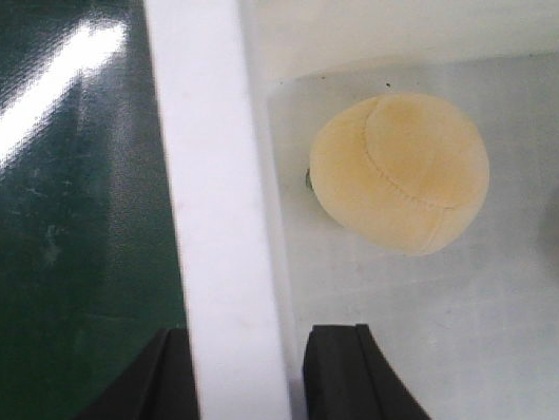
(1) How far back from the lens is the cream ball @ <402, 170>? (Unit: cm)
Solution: 23.3
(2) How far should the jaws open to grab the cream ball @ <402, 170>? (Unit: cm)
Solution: 8.4
